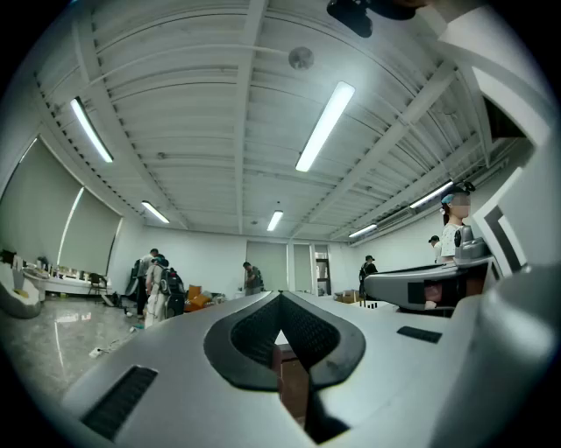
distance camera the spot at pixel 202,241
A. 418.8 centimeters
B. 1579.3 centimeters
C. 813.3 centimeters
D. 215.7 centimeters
A. 418.8 centimeters
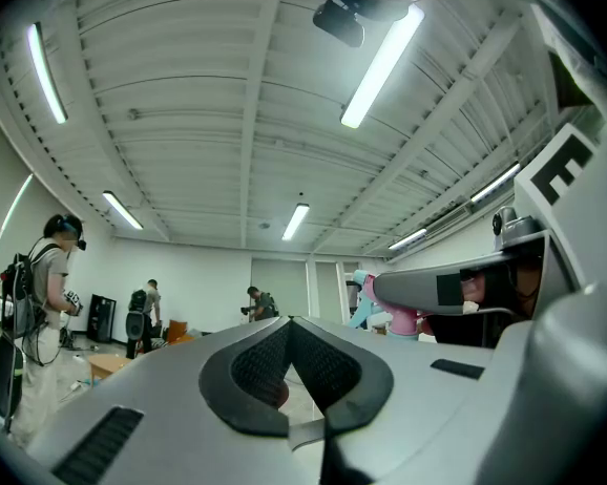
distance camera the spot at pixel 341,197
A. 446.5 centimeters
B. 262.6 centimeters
B. 262.6 centimeters
